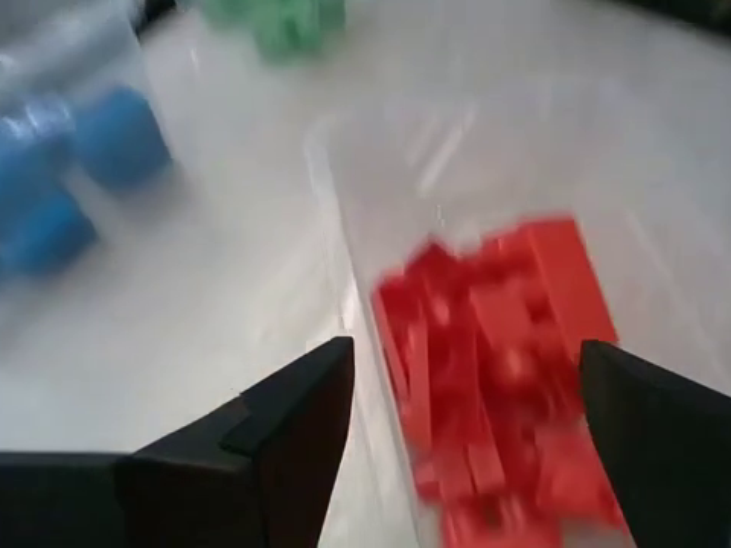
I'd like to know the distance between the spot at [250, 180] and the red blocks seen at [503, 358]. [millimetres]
They're about 272 mm apart.
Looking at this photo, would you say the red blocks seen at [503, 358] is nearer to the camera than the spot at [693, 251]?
Yep.
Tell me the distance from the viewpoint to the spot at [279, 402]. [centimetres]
Estimated at 7.6 cm.
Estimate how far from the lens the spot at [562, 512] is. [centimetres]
Approximately 24.7 cm.
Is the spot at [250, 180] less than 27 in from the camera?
Yep.
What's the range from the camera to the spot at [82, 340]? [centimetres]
Looks like 36.2 cm.
